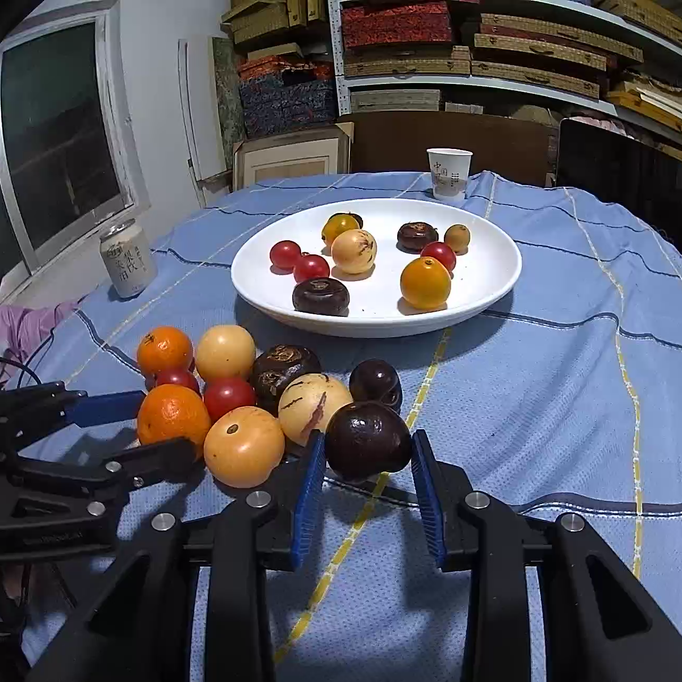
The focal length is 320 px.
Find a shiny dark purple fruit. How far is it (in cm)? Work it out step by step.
Pixel: (374, 380)
Edges: (350, 375), (400, 389)
Size in the image = √((400 - 350)² + (389 - 375)²) = 52 px
Physical size ≈ 2.7 cm
Depth = focal length · physical size / size in the image = 320 · 2.7 / 52 = 16.6 cm
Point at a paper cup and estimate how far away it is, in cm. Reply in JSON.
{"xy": [450, 164], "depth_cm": 41.9}
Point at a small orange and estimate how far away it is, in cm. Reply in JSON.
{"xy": [173, 411], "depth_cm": 14.5}
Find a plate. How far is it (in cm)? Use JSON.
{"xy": [488, 270], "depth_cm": 26.8}
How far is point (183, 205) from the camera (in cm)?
123.4
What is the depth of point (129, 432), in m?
0.178
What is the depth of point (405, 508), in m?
0.141
